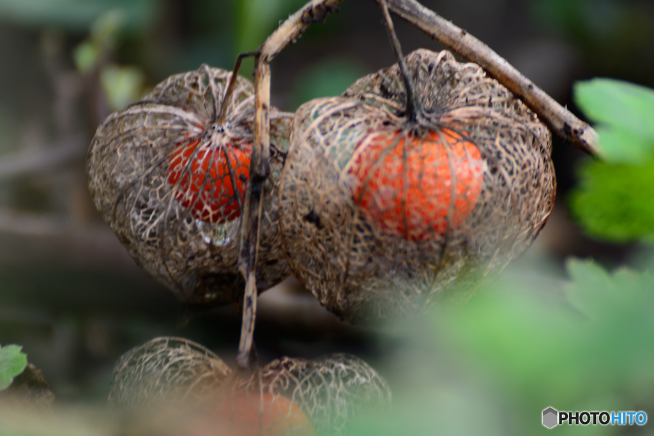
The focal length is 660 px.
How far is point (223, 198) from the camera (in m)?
0.117
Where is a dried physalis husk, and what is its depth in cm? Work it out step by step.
Pixel: (411, 189)
Endpoints: (290, 262), (535, 114)
Size in pixels = sqrt((535 - 290)**2 + (262 - 114)**2) = 286 px
Actual size ~ 4.3 cm
Depth = focal length * actual size / size in pixels = 660 * 4.3 / 286 = 9.9 cm
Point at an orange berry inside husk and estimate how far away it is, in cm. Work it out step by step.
Pixel: (417, 182)
Endpoints: (354, 182), (483, 180)
Size in pixels = sqrt((483 - 354)**2 + (182 - 180)**2) = 129 px
Actual size ~ 1.9 cm
Depth = focal length * actual size / size in pixels = 660 * 1.9 / 129 = 9.7 cm
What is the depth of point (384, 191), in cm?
9.5
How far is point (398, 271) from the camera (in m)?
0.098
